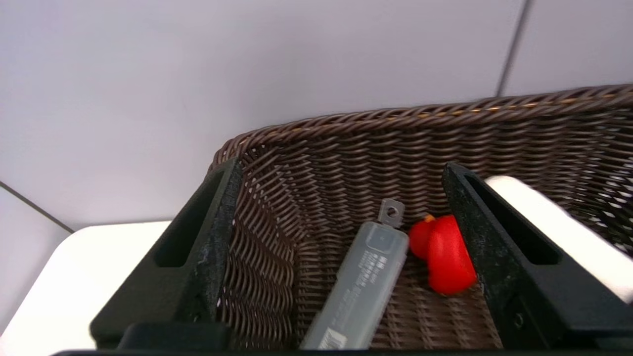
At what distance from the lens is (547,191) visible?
234mm

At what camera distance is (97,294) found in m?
0.279

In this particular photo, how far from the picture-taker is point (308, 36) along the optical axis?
176 millimetres

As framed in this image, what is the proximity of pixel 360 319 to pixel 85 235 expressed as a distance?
295 millimetres

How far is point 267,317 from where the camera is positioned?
19.8 cm

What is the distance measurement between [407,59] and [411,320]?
166 millimetres

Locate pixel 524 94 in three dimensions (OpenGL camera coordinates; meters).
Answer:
(0.133, 0.051, -0.199)

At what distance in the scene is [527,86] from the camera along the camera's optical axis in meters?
0.195

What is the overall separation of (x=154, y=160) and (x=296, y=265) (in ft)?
0.462

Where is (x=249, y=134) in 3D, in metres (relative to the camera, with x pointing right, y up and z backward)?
(-0.044, 0.029, -0.222)

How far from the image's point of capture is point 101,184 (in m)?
0.279

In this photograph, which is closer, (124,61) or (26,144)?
(124,61)

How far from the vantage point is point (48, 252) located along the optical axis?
321 millimetres

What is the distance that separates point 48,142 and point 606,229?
415 mm

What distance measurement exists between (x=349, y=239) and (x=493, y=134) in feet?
0.424

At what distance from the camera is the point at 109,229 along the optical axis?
1.067ft

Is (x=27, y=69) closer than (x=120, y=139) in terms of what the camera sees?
Yes

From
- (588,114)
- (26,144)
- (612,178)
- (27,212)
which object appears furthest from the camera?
(27,212)

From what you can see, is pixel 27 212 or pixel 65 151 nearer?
pixel 65 151

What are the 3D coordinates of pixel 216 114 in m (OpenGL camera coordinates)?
(-0.066, 0.042, -0.218)

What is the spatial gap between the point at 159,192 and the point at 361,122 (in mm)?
193

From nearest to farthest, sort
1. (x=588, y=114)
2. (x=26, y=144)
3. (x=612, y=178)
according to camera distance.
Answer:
1. (x=588, y=114)
2. (x=612, y=178)
3. (x=26, y=144)

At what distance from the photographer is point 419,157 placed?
21.5 centimetres
